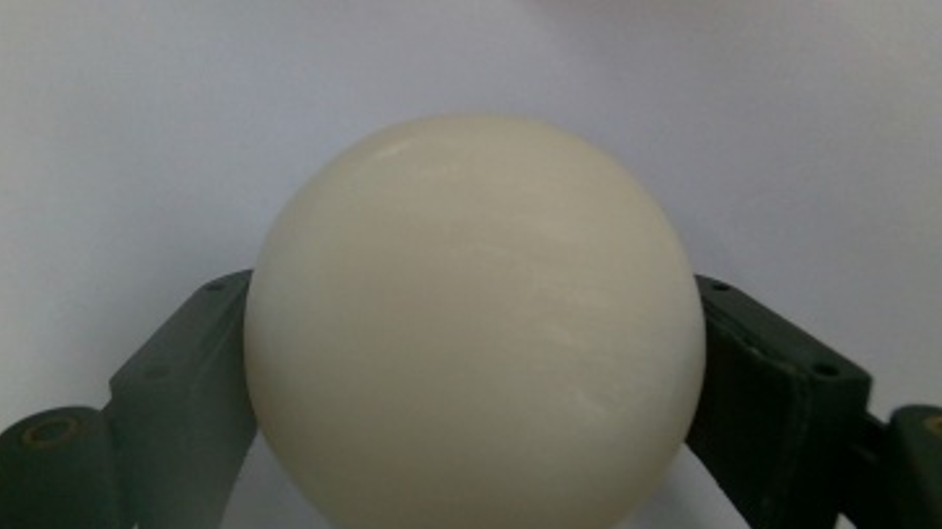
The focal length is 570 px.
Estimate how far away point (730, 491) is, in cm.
7.7
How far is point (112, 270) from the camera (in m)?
0.124
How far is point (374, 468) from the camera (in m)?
0.070
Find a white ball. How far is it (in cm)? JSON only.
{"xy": [476, 322], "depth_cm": 6.8}
